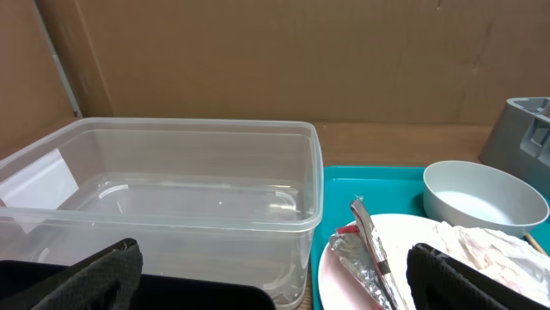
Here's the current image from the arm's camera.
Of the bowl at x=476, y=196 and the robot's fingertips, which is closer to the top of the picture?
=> The bowl at x=476, y=196
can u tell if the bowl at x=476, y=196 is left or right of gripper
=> Right
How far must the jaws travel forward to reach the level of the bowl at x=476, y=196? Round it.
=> 23 cm
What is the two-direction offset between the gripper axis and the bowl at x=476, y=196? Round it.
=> Right 26 cm, then down 13 cm
